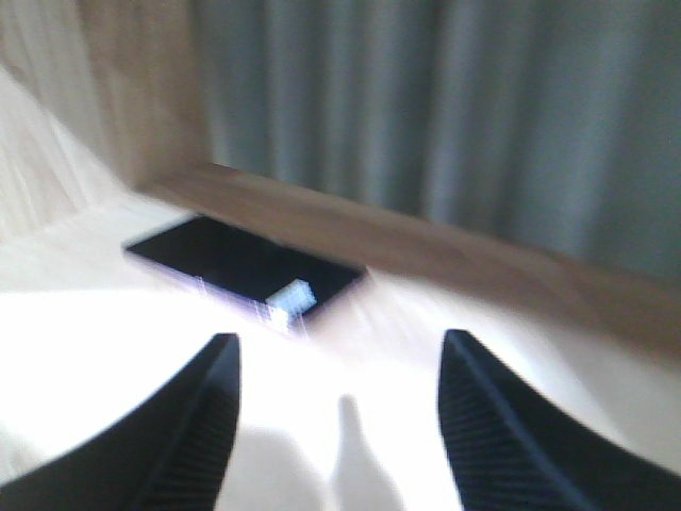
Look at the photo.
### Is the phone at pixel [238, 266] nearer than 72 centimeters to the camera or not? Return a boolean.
True

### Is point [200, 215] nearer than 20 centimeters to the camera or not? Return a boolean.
False

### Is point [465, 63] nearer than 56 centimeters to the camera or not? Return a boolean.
True

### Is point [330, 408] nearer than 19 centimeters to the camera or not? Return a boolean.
False

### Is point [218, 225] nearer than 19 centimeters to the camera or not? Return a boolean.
False

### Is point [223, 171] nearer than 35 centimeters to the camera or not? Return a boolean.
False

